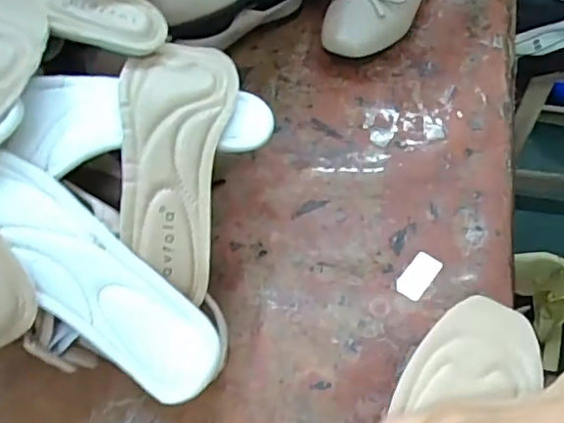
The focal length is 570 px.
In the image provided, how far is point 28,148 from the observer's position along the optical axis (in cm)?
35.4

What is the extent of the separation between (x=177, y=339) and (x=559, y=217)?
47.17 inches

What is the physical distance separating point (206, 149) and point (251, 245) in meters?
0.09

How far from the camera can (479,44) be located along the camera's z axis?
58.3 cm

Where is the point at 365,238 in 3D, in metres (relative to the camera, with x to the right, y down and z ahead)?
(0.065, 0.022, 0.443)

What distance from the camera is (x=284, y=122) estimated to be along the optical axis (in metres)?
0.52

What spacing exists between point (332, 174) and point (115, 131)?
0.19 m

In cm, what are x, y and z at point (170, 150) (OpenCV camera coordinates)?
(-7.0, -3.8, 37.0)

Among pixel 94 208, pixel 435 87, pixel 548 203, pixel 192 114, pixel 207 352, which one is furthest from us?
pixel 548 203

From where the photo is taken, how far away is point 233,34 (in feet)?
1.77

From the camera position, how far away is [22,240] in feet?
1.08

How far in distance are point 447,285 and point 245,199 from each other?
6.85 inches

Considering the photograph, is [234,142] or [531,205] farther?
[531,205]

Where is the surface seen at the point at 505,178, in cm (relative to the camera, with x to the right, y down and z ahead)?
(19.3, -2.9, 48.0)

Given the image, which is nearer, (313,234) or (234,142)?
(234,142)

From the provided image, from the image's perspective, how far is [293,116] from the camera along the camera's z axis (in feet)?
1.72

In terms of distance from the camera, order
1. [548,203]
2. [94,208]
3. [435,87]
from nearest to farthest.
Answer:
[94,208] < [435,87] < [548,203]

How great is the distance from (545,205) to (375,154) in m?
0.99

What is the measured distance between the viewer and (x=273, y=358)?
383 mm

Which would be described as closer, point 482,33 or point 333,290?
point 333,290

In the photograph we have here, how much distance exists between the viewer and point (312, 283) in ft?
1.38

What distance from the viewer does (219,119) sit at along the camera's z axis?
0.40 meters

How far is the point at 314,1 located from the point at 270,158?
21.4cm
